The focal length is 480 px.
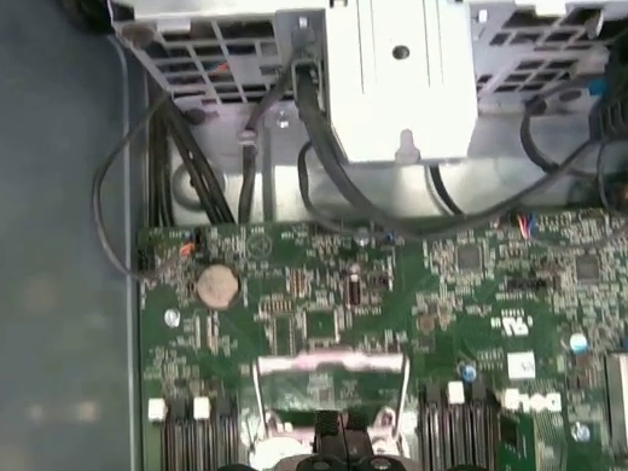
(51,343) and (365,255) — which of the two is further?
(365,255)

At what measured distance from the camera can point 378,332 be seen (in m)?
0.231

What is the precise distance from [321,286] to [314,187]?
0.174ft

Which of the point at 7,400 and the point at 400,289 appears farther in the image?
the point at 400,289

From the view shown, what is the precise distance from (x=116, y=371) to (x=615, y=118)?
22.8 centimetres

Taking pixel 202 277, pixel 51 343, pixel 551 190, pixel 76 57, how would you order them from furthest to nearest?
pixel 551 190 > pixel 202 277 > pixel 76 57 > pixel 51 343

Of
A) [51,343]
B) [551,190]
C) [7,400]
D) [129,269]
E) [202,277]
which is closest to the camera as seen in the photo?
[7,400]

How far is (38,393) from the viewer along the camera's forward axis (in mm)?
145

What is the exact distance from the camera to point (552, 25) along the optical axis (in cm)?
18.0

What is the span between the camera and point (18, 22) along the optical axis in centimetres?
14.6

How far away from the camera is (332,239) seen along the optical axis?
0.235m

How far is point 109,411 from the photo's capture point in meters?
0.200

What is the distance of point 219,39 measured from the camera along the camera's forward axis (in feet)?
0.591

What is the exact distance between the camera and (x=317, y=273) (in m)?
0.234

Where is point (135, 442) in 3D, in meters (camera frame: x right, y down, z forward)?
(-0.084, 0.098, 0.223)

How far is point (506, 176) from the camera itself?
0.251 metres

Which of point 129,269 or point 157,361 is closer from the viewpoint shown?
point 129,269

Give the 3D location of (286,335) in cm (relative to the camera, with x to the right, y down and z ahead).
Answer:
(-1.3, 4.8, 23.2)

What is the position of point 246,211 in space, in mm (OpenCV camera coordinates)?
(-35, -12, 249)

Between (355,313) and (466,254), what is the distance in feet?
0.202

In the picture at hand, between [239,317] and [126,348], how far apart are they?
0.178 ft

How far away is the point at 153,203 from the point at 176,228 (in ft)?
0.081

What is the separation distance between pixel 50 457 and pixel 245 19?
161mm
